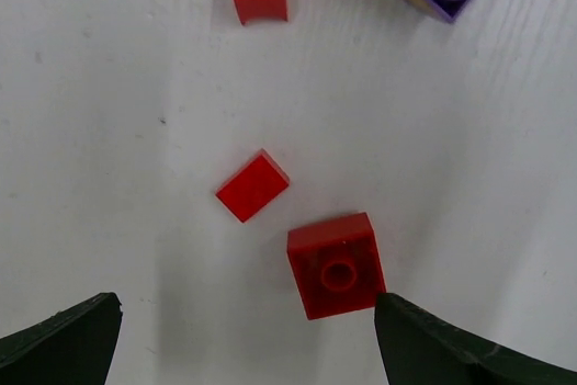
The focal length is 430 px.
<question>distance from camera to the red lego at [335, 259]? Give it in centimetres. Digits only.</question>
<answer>16</answer>
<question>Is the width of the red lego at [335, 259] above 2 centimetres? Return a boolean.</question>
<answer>True</answer>
